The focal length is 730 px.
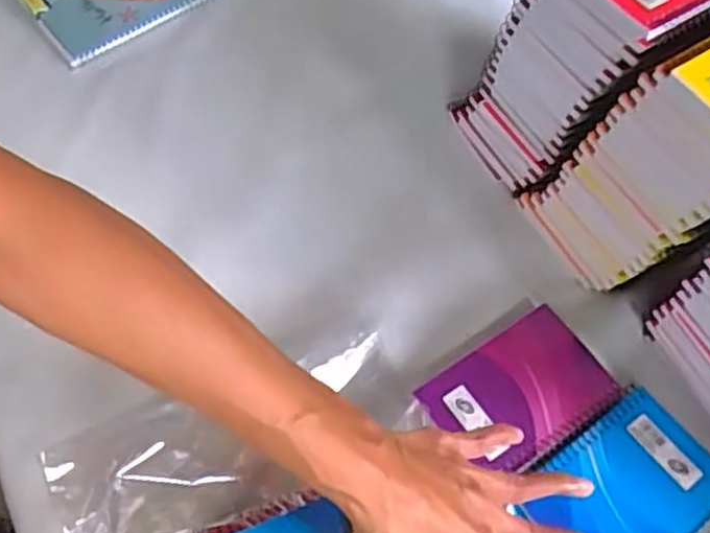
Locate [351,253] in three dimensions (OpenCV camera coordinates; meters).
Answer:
(-0.005, -0.012, 0.615)

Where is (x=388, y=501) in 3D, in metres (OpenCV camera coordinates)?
(0.014, 0.114, 0.383)

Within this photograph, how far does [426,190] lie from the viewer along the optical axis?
65.4 centimetres

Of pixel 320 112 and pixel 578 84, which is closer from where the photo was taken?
pixel 578 84

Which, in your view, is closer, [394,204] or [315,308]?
[315,308]

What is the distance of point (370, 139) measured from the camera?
0.665m

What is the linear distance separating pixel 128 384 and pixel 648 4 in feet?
1.392

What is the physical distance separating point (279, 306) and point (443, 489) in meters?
0.225

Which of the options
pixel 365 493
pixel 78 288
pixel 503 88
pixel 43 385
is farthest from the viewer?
pixel 503 88

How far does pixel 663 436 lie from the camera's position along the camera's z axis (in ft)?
1.861

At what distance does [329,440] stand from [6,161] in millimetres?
198

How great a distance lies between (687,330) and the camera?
56.7cm

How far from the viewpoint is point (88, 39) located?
0.660 metres

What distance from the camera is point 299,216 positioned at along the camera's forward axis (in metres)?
0.631

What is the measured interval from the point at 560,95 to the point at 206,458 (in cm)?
36.9

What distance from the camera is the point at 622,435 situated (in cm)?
56.8

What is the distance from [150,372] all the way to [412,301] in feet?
0.977

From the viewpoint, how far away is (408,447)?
0.406 metres

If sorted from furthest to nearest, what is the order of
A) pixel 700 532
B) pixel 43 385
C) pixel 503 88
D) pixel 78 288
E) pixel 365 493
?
1. pixel 503 88
2. pixel 700 532
3. pixel 43 385
4. pixel 365 493
5. pixel 78 288

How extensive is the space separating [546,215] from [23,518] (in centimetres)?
45.4

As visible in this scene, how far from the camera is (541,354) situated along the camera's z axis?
0.579 meters

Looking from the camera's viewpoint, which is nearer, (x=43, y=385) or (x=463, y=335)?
(x=43, y=385)

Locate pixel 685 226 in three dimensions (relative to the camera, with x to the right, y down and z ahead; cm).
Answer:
(21.3, -2.9, 52.2)
